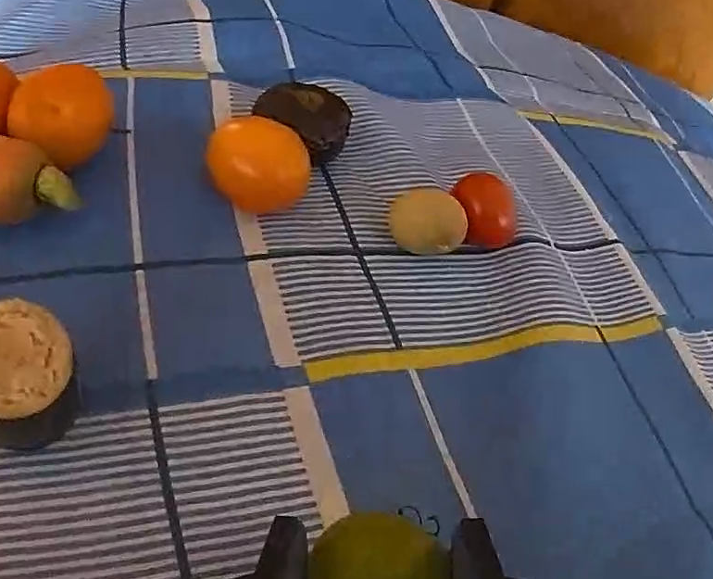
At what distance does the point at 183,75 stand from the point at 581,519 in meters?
0.24

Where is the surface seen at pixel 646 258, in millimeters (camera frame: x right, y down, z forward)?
(145, -20, 261)

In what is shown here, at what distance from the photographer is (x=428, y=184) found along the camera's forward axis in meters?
0.24

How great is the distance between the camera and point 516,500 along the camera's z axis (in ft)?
0.50

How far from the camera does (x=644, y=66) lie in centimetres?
53.9

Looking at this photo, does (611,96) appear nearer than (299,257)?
No

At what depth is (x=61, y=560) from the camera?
10.8 centimetres

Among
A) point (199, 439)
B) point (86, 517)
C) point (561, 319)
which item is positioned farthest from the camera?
point (561, 319)

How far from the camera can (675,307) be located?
244 millimetres

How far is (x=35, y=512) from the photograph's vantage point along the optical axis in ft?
0.37

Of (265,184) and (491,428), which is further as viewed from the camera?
(265,184)

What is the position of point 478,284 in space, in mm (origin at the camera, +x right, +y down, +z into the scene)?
(46, -2, 212)

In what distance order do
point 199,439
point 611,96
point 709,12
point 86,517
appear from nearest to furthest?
point 86,517 → point 199,439 → point 611,96 → point 709,12

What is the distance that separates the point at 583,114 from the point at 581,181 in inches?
3.56

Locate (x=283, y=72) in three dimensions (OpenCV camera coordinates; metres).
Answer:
(-0.034, -0.104, 0.256)

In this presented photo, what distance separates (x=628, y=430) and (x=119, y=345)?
0.17 metres

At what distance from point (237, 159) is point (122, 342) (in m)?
0.07

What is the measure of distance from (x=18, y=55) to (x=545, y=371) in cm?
27.3

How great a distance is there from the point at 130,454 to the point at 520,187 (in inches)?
8.21

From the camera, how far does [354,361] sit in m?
0.17

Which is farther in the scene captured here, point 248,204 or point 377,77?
point 377,77

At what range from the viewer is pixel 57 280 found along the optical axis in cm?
15.9

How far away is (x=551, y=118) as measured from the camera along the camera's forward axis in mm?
326
